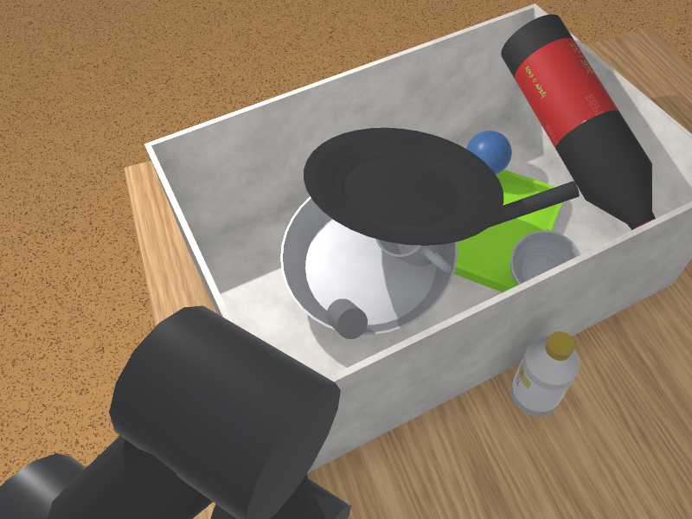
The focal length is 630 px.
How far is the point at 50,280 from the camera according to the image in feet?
6.467

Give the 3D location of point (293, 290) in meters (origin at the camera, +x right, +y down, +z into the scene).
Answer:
(-0.070, 0.041, 0.845)

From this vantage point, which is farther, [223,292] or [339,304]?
[223,292]

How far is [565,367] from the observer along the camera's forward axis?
0.711 m

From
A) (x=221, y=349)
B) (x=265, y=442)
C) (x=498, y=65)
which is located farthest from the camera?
(x=498, y=65)

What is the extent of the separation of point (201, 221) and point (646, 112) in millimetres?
629

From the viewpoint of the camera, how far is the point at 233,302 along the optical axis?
908 mm

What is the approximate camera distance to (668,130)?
2.590 ft

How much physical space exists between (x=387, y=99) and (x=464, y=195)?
22.1 cm

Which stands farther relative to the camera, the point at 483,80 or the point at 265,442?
the point at 483,80

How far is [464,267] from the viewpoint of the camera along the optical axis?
0.905 meters

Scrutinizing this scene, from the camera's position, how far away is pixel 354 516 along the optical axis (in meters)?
0.737

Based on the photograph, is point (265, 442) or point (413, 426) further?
point (413, 426)

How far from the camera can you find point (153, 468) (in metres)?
0.366

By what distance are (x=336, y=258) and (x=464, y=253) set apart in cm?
19.6

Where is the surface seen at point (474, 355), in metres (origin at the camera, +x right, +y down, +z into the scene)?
(0.149, 0.111, 0.730)

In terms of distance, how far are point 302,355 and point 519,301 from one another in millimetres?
319

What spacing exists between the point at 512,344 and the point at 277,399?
491mm

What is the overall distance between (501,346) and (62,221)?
1785mm

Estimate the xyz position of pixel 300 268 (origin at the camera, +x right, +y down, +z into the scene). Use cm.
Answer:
(-6.4, 1.3, 88.6)

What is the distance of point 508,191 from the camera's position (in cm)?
100.5

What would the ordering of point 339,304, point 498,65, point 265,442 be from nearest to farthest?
point 265,442 < point 339,304 < point 498,65

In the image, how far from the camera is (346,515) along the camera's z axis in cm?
61.7
